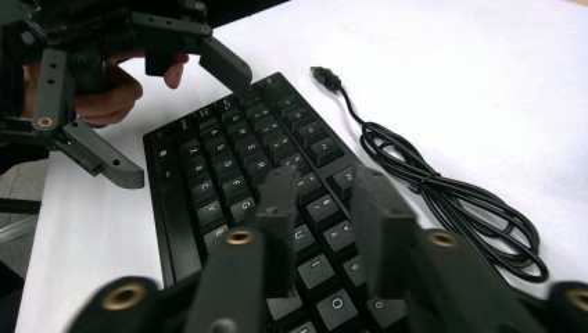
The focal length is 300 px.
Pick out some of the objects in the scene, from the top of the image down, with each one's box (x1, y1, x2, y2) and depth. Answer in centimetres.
black coiled USB cable: [311, 67, 549, 283], 14.3 cm
black keyboard: [144, 74, 405, 333], 20.3 cm

